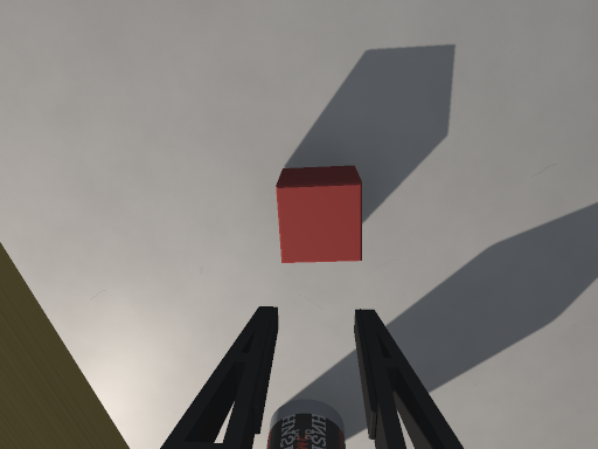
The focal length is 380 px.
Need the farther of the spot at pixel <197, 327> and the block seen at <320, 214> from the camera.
spot at pixel <197, 327>
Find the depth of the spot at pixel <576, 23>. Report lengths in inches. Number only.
8.7
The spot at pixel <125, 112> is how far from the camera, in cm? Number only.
24.8
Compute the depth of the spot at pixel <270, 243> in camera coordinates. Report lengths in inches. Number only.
10.9
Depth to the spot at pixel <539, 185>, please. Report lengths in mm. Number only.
253
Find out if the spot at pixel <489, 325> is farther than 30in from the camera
no
